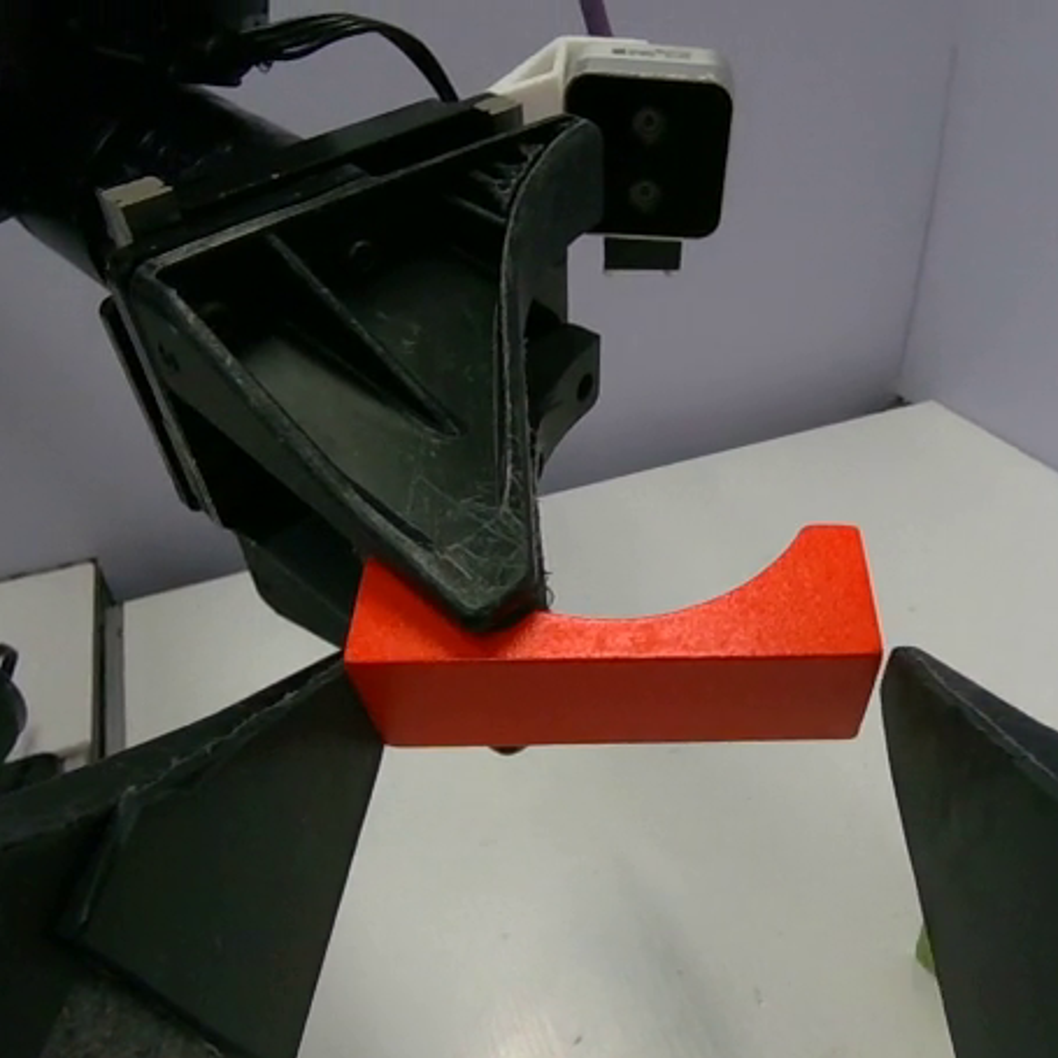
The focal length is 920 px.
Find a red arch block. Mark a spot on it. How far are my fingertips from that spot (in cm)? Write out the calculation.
Where the fingertips would meet: pixel (631, 668), depth: about 14.9 cm
Red arch block: pixel (773, 661), depth: about 12.9 cm
Ahead = object depth - fingertip depth = 12.9 - 14.9 = -2.0 cm
Right of the fingertips: about 2.1 cm
Down from the fingertips: about -0.4 cm
Distance = sqrt(ahead^2 + right^2 + down^2) = sqrt((-2.0)^2 + 2.1^2 + (-0.4)^2) = 2.9 cm
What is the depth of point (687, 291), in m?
0.763
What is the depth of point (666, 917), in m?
0.417
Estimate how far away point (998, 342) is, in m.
0.787
